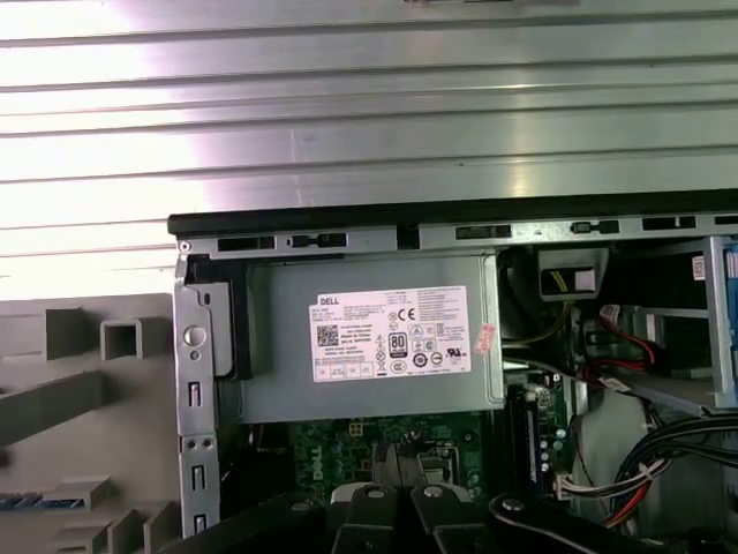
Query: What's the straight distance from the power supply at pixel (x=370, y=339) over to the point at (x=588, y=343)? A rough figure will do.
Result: About 23 centimeters
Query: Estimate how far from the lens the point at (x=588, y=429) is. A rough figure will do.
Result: About 38 centimeters
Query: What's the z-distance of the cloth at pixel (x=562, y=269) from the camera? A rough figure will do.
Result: Cloth not visible
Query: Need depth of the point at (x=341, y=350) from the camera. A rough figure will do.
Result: About 22 centimeters
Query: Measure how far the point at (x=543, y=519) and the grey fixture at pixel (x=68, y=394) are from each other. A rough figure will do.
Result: About 34 centimeters
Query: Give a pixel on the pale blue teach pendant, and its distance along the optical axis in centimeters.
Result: Not in the image
